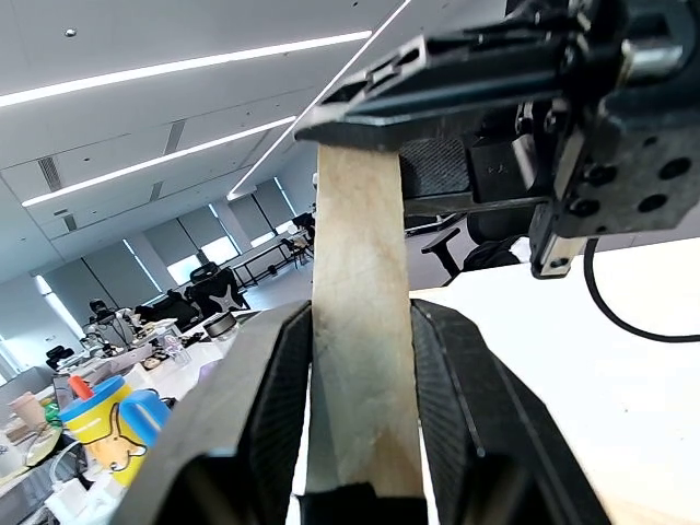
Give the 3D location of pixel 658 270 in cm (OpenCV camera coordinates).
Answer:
(39.7, -2.0, 43.5)

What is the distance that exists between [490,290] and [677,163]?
0.551 metres

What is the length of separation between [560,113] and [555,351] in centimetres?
36.9

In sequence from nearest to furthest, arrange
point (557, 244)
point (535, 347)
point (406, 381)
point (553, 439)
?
point (553, 439), point (406, 381), point (557, 244), point (535, 347)

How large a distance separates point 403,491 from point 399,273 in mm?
54

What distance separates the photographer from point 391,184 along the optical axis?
0.104 meters

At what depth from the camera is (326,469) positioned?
7.8cm

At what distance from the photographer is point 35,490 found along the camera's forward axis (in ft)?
2.613

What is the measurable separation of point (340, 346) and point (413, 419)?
26 millimetres

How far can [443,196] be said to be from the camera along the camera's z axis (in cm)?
13.7

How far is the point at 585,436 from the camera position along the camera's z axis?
0.293 metres

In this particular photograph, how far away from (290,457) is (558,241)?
0.118 m

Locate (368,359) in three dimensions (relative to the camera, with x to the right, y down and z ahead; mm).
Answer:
(3, 19, 87)

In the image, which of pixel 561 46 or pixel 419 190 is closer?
pixel 561 46

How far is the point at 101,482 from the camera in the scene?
564 millimetres

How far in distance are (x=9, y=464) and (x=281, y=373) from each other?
1.624m

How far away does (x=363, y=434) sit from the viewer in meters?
0.081

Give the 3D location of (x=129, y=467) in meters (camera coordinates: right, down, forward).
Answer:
(-0.316, 0.253, 0.459)

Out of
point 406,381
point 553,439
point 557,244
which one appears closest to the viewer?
point 553,439

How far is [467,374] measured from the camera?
62mm

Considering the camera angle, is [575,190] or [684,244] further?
[684,244]

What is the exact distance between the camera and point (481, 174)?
0.136 meters

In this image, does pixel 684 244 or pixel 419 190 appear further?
pixel 684 244
